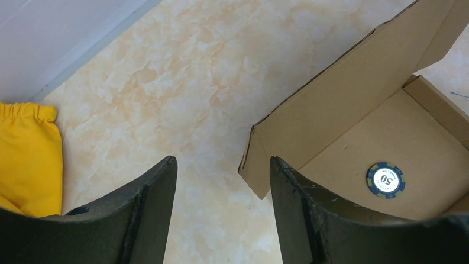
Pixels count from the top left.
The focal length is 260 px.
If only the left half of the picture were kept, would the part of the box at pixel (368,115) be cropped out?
Yes.
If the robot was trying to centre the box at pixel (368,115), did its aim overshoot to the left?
Yes.
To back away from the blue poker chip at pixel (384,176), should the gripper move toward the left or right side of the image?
Left.
